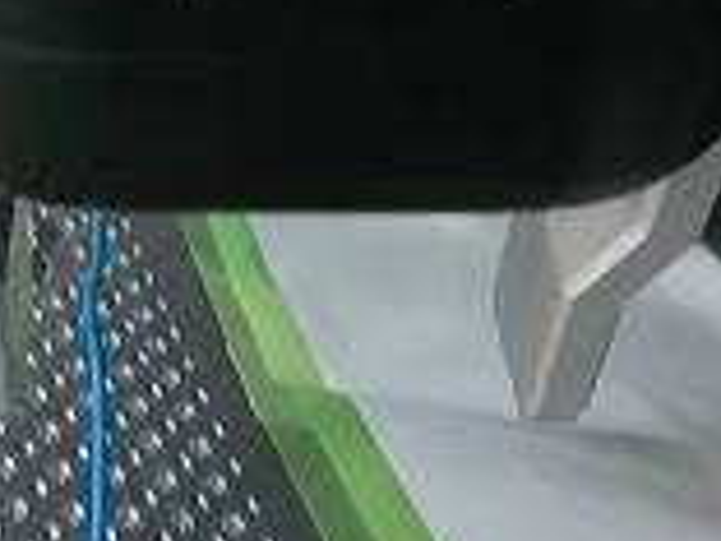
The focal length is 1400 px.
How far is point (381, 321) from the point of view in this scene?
0.660 metres

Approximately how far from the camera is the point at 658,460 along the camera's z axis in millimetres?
665

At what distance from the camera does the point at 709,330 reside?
0.832 meters

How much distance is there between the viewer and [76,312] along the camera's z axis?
0.546 meters

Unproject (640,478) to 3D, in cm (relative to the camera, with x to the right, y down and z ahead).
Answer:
(12.2, 9.2, 64.3)

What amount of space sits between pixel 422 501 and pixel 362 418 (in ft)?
0.158

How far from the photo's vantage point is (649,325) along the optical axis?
80.4cm

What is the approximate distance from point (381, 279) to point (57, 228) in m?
0.179

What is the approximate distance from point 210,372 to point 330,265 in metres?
0.147

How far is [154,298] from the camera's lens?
1.902 feet

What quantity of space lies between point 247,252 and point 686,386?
0.250m

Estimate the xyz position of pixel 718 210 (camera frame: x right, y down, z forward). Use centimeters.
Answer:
(22.1, -3.7, 92.2)

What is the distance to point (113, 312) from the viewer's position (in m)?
0.559

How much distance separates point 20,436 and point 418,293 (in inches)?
11.14

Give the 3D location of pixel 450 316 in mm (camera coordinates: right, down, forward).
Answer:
(43, 23, 697)

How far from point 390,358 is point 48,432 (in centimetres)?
19.3

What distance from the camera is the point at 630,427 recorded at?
2.225 feet

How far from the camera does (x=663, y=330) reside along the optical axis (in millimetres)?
804
